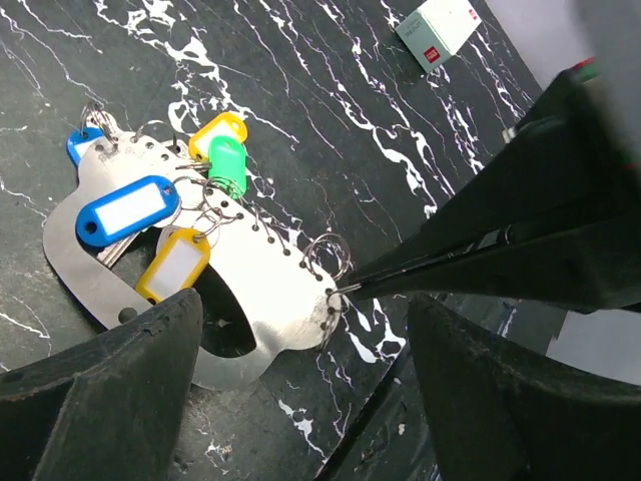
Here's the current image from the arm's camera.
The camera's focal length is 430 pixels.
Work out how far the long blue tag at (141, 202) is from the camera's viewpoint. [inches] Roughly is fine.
8
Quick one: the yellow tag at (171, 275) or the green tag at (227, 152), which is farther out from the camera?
green tag
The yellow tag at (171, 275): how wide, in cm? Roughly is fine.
2
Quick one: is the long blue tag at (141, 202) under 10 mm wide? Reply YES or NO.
NO.
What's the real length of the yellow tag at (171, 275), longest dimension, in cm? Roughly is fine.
4
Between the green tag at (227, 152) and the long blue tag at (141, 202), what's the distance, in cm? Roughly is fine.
7
